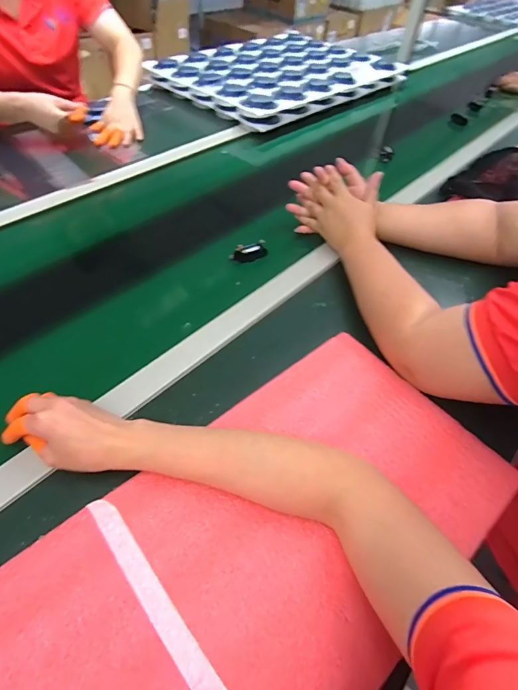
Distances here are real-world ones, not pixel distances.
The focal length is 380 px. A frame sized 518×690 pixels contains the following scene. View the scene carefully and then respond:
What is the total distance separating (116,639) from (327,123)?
119.8 cm

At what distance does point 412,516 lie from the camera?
273mm

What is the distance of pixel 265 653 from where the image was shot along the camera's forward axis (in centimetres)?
29.4

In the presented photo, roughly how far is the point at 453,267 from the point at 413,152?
0.727 m

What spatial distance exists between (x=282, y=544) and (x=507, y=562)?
0.404m

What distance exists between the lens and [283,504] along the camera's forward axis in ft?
1.061

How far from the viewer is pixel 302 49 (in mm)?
1256

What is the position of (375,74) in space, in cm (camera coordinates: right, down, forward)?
(37.1, -86.2, 119.6)

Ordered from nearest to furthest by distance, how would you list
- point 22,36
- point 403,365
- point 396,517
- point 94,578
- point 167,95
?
point 396,517 < point 94,578 < point 403,365 < point 22,36 < point 167,95

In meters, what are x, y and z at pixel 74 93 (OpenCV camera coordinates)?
(-0.519, -0.708, 1.058)

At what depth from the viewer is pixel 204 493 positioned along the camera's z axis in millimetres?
365

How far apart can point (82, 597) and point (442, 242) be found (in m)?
0.657

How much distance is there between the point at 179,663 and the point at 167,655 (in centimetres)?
1.1

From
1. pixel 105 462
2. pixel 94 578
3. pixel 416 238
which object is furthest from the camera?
pixel 416 238

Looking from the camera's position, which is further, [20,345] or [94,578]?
[20,345]

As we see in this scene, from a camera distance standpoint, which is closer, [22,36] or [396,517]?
[396,517]

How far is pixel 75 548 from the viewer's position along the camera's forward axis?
324mm

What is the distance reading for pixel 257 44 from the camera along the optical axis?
126.2cm

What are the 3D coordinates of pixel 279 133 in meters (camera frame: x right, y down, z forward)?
(0.054, -0.544, 0.962)

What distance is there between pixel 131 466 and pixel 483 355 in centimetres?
36.1

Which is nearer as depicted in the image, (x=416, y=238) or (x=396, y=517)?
(x=396, y=517)

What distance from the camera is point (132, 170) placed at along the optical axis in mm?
781

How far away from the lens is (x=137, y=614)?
30.0 centimetres
